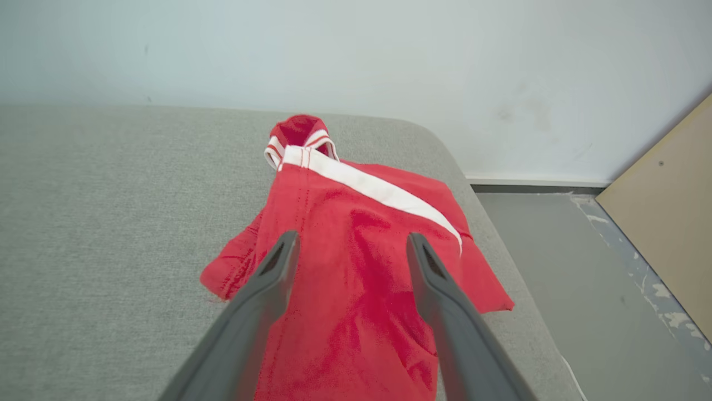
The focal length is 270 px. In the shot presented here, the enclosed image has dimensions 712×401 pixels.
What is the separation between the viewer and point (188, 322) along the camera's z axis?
7.04 inches

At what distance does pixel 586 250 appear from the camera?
80.7 cm

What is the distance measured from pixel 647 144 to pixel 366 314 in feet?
3.492

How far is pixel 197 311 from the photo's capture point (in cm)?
18.4

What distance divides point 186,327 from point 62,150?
234 millimetres

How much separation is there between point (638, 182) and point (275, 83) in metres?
1.128

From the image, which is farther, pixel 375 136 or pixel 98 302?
pixel 375 136

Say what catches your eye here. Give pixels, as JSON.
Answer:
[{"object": "floor", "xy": [584, 278]}]

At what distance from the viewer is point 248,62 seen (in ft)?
1.554

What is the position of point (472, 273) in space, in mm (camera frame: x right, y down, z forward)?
(92, 57, 216)

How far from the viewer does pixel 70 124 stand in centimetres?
28.5

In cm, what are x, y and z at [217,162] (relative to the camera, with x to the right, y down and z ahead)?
(-13.8, -3.8, 27.2)

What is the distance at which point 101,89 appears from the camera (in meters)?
0.474

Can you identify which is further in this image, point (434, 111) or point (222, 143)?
point (434, 111)

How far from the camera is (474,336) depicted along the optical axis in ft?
0.215

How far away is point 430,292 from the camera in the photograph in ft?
0.264

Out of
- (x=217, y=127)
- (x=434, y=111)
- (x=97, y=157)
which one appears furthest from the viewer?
(x=434, y=111)

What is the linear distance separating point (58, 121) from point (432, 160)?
0.436m
